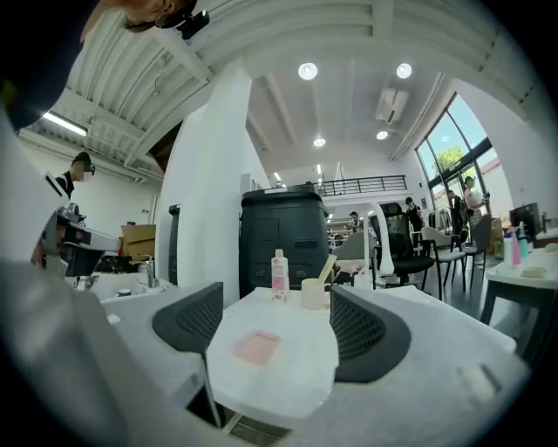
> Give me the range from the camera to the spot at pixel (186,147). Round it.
1.3 m.
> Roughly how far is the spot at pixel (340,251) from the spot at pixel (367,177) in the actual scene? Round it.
5.5 m.
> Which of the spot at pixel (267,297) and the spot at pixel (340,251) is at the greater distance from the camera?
The spot at pixel (340,251).
